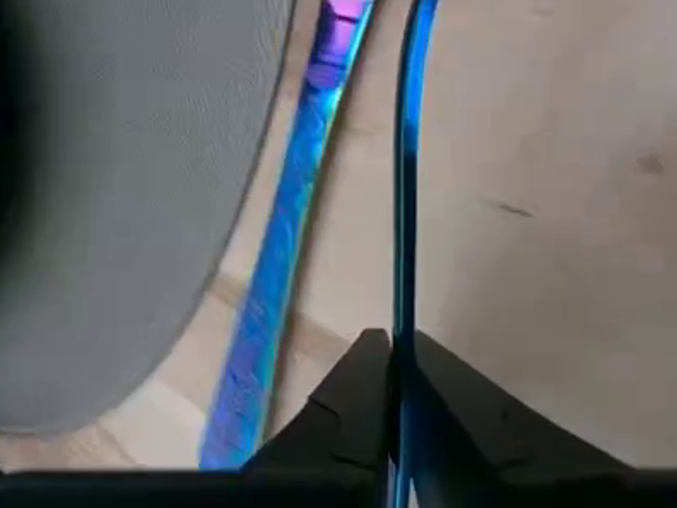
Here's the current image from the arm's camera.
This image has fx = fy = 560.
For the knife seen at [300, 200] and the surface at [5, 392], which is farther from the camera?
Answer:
The surface at [5, 392], by depth.
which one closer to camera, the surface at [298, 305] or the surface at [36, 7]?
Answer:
It's the surface at [298, 305].
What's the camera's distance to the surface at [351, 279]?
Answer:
Approximately 13.0 centimetres.
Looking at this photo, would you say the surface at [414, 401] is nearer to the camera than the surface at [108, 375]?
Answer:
yes
